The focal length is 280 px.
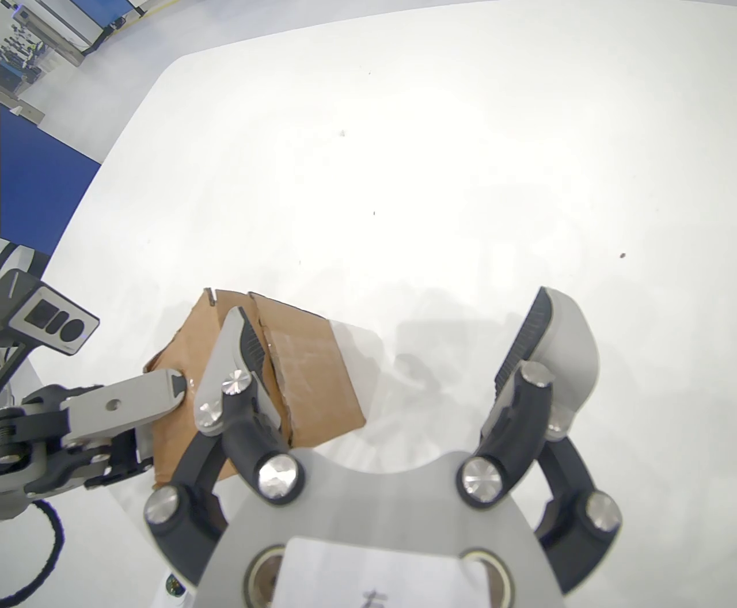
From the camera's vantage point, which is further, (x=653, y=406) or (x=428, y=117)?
(x=428, y=117)

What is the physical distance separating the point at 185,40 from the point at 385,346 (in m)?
3.830

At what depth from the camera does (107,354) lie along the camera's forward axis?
11.85 inches

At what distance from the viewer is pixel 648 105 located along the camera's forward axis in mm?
181

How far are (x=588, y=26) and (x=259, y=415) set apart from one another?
36.5 cm

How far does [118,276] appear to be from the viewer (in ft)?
1.117

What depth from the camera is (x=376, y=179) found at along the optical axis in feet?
0.788

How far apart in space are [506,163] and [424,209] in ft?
0.222

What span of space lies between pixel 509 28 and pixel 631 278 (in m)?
0.254

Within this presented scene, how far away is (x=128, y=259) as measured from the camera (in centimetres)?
34.3

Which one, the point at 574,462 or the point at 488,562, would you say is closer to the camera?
the point at 488,562

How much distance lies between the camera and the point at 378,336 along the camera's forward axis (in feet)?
0.648

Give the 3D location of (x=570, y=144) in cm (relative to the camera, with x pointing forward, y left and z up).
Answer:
(19.2, -13.8, 10.6)

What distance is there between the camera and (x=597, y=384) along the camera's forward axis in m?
0.148

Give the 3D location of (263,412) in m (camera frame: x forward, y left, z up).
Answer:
(0.084, 0.035, -0.037)

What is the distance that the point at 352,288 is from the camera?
0.709ft

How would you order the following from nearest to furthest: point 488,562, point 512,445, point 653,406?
1. point 488,562
2. point 512,445
3. point 653,406

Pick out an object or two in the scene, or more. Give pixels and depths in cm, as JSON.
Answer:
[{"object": "carton", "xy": [311, 368], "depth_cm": 15.7}]
